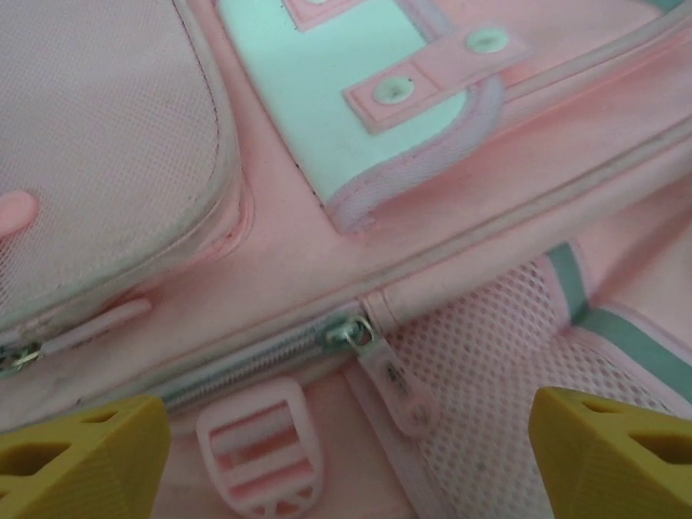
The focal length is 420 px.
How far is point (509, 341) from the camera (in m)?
0.133
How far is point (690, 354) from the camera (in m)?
0.122
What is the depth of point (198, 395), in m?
0.122
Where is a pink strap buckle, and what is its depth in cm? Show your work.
Location: (262, 446)
Edges: (209, 473), (317, 438)
Size in the image = √((317 - 209)² + (473 - 438)²) = 114 px
Physical size ≈ 3.2 cm
Depth = focal length · physical size / size in the image = 420 · 3.2 / 114 = 11.8 cm
